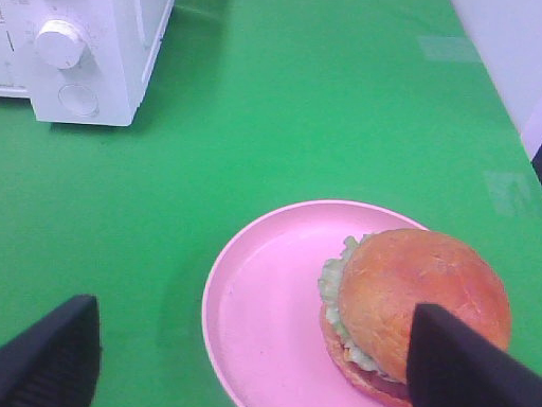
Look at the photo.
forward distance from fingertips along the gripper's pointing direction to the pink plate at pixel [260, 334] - 222 millimetres
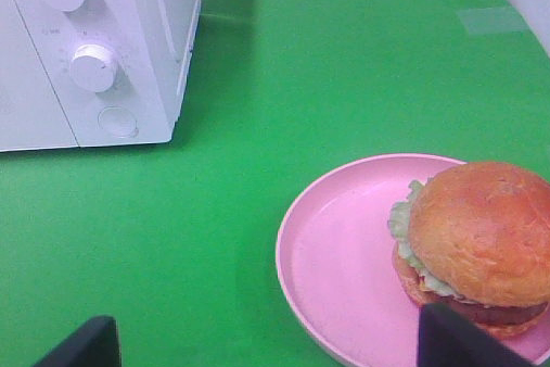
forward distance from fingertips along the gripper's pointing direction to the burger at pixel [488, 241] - 189 millimetres
